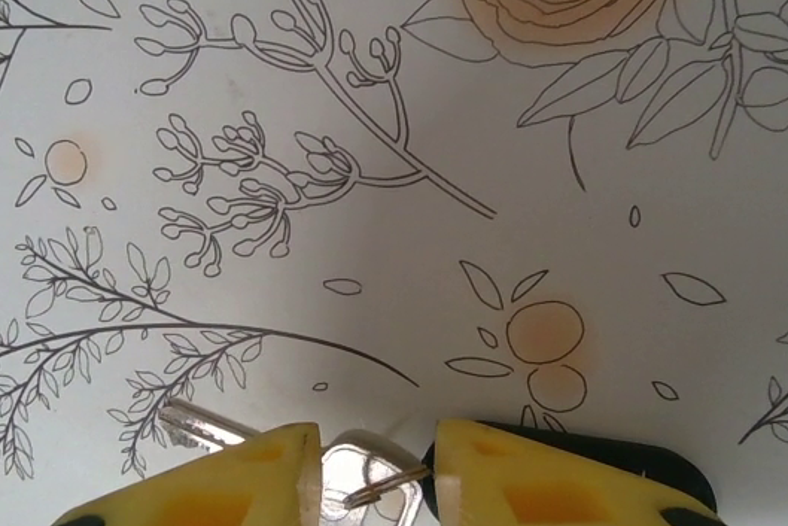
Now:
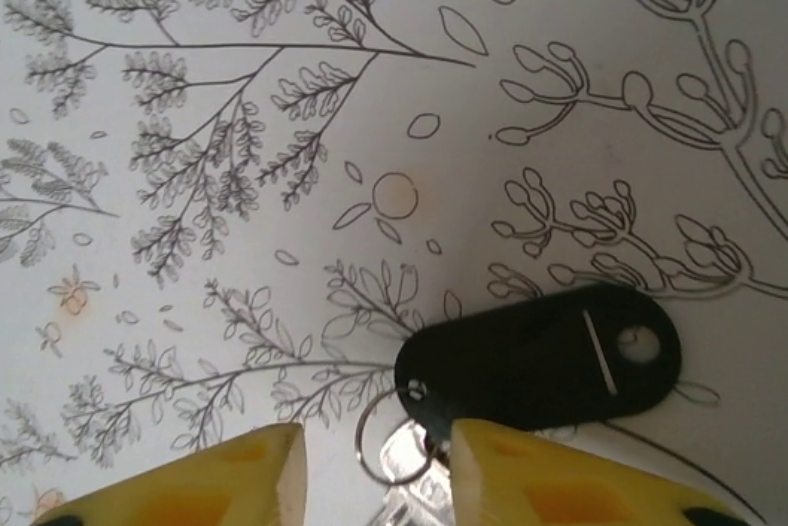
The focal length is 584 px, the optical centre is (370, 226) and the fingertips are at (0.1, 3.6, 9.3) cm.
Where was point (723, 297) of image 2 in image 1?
[344, 196]
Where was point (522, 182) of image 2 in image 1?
[170, 128]
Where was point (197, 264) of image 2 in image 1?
out of view
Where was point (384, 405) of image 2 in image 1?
[96, 370]
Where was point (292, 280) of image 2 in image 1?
out of view
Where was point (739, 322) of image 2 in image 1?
[360, 216]
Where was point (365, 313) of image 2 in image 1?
[61, 283]
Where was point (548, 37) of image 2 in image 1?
out of view
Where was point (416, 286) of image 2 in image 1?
[101, 245]
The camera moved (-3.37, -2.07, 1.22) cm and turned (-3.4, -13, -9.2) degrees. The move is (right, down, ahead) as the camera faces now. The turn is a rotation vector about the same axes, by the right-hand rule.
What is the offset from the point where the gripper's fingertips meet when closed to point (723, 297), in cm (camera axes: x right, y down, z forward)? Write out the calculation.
In image 1: (344, 196)
Lens distortion: small
Corrected for the turn = (344, 196) rotated by (3.4, 13, 9.2) degrees = (486, 167)
Shift in x = 486 − 723 = -237 px
Pixels from centre = 486 − 370 = 116 px
Depth = (focal length × move right − pixels from centre × move ahead) / shift = (584 × (-3.37) − 116 × 1.22) / (-237) = (-1968.08 − 141.52) / (-237) = -2109.6 / (-237) = 8.9 cm
Right of the camera = (x − centre x) × depth / focal length = (723 − 370) × 8.9 / 584 = 5.4 cm
Down from the camera = (y − centre y) × depth / focal length = (297 − 226) × 8.9 / 584 = 1.1 cm
Offset = (right, down, depth) − fingertips = (5.4, 1.1, 8.9) − (0.1, 3.6, 9.3) = (5.3, -2.5, -0.4) cm
Would the fingertips close on that exact spot? no
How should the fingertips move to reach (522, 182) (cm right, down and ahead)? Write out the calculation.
In image 1: (170, 128)
Lens distortion: small
Corrected for the turn = (170, 128) rotated by (3.4, 13, 9.2) degrees = (328, 78)
Shift in x = 328 − 522 = -194 px
Pixels from centre = 328 − 370 = -42 px
Depth = (focal length × move right − pixels from centre × move ahead) / shift = (584 × (-3.37) − (-42) × 1.22) / (-194) = (-1968.08 − (-51.24)) / (-194) = -1916.84 / (-194) = 9.9 cm
Right of the camera = (x − centre x) × depth / focal length = (522 − 370) × 9.9 / 584 = 2.6 cm
Down from the camera = (y − centre y) × depth / focal length = (182 − 226) × 9.9 / 584 = -0.7 cm
Offset = (right, down, depth) − fingertips = (2.6, -0.7, 9.9) − (0.1, 3.6, 9.3) = (2.5, -4.3, 0.6) cm
Would the fingertips close on that exact spot? no
